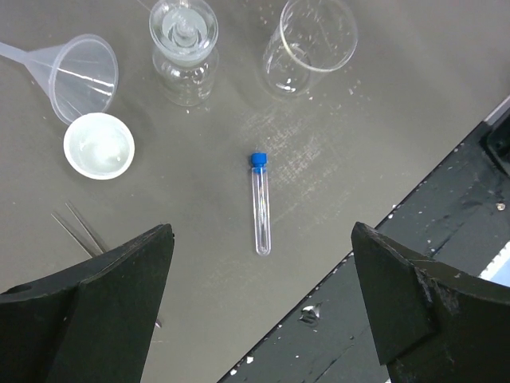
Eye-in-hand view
Does moving the funnel at 76,72 to the image centre require decreasing its x-coordinate?
[A] yes
[B] no
[B]
If this photo were turned upside down, would the test tube at 259,159 show up to the right or left of the funnel at 76,72?
[A] right
[B] left
[B]
Should the camera pan right to bring the small white dish at 98,140 to the centre of the shot?
[A] yes
[B] no
[B]
